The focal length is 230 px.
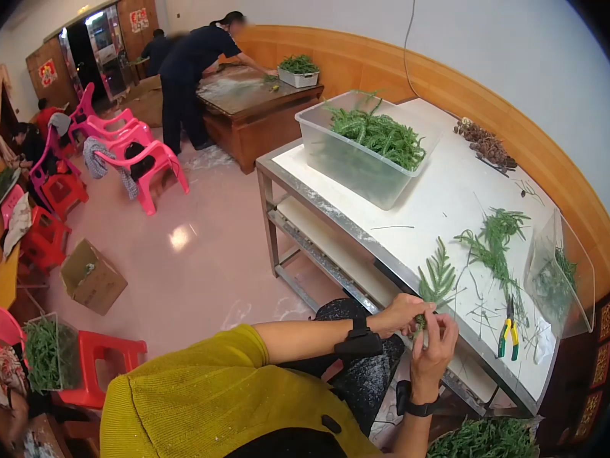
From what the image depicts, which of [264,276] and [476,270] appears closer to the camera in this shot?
[476,270]

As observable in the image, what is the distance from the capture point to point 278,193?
0.76 m

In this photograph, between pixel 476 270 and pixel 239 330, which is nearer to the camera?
pixel 239 330

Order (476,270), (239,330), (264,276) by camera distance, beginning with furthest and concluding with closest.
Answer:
(264,276), (476,270), (239,330)

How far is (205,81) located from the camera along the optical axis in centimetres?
172.0

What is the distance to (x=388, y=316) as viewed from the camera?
0.34 meters

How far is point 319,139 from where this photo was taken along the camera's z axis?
1.666ft

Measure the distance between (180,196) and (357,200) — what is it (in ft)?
4.83

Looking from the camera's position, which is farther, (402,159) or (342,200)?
(342,200)

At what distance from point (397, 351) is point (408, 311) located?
0.694 feet

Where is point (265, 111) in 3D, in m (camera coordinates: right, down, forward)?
(-0.249, -0.763, 1.364)

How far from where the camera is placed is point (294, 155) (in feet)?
2.03

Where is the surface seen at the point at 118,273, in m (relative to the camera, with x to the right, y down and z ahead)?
(-1.110, 0.259, 1.049)

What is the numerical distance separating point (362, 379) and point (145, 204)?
1.64 metres

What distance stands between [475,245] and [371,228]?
0.882ft

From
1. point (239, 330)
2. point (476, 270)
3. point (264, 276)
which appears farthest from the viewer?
point (264, 276)

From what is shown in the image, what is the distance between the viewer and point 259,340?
32.3cm

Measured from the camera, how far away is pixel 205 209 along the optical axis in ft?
4.95

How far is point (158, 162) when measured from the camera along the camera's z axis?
1259 millimetres

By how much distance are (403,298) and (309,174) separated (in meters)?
0.36

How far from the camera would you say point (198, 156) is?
1.83 metres

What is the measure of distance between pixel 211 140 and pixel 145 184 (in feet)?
2.70

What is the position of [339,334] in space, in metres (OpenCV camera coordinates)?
(0.055, 0.164, 0.336)
